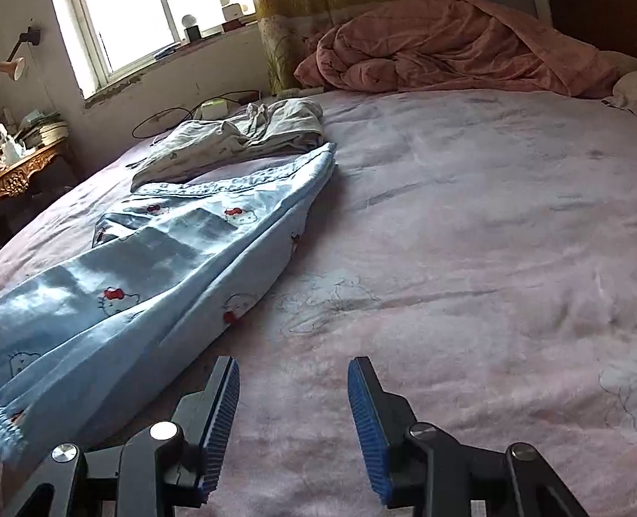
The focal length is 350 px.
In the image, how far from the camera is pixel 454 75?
2.581 ft

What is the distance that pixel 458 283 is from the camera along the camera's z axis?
0.606ft

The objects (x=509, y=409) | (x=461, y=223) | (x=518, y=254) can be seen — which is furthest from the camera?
(x=461, y=223)

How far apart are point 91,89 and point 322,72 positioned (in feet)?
4.13

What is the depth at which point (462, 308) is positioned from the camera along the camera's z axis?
0.17 meters

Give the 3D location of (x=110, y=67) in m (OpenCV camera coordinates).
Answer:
(-1.062, -1.032, 1.371)

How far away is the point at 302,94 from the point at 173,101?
0.65m

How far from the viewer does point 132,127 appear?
1373 mm

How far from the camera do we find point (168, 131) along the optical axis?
4.237ft

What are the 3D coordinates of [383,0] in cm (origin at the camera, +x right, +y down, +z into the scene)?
(27.4, -102.0, 106.9)

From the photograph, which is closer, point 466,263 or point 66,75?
point 466,263

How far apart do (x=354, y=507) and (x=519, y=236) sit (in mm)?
197

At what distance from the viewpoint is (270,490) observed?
0.367 feet

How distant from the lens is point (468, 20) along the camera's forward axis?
77.6 cm

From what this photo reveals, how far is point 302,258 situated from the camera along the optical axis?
9.86 inches

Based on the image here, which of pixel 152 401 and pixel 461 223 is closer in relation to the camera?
pixel 152 401

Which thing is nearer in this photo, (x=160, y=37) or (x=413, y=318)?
(x=413, y=318)

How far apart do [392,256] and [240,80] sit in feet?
4.40

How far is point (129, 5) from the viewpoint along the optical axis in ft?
3.90

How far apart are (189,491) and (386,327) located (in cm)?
12.7

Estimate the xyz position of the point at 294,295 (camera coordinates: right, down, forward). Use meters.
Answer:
(-0.014, 0.023, 0.212)

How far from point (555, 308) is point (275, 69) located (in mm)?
1278

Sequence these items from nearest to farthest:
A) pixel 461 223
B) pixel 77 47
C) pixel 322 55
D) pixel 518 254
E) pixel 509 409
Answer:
pixel 509 409, pixel 518 254, pixel 461 223, pixel 322 55, pixel 77 47
